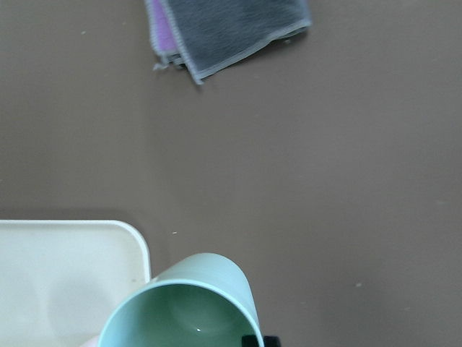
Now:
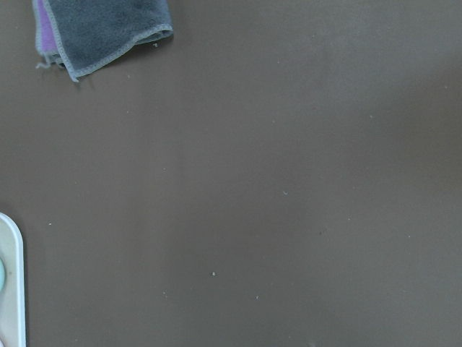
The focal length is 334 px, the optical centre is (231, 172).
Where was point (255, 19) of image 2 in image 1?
[405, 10]
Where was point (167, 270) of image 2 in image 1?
[302, 277]
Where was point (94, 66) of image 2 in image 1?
[218, 66]
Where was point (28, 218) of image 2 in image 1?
[150, 226]
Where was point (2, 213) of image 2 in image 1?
[123, 221]
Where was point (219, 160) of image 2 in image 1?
[360, 166]
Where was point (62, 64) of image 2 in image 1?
[182, 65]
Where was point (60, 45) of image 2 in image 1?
[181, 44]
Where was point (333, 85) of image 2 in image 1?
out of view
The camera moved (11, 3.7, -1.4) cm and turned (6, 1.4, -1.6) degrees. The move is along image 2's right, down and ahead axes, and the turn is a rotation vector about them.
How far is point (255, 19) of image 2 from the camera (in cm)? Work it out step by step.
Same point in image 1: (405, 10)
Lens distortion: small
Without the rotation = (405, 10) rotated by (-6, -1.4, 1.6) degrees = (391, 57)
Shift in x = 391 − 255 = 136 px
Pixels from centre = 391 − 231 = 160 px
Depth = (focal length × move right − pixels from centre × move ahead) ÷ shift = (334 × 11 − 160 × (-1.4)) ÷ 136 = (3674 − (-224)) ÷ 136 = 3898 ÷ 136 = 28.7 cm
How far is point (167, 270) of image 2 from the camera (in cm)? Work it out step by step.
Same point in image 1: (302, 277)
Lens distortion: small
Without the rotation = (302, 277) rotated by (-6, -1.4, 1.6) degrees = (293, 318)
Shift in x = 293 − 167 = 126 px
Pixels from centre = 293 − 231 = 62 px
Depth = (focal length × move right − pixels from centre × move ahead) ÷ shift = (334 × 11 − 62 × (-1.4)) ÷ 126 = (3674 − (-86.8)) ÷ 126 = 3760.8 ÷ 126 = 29.8 cm
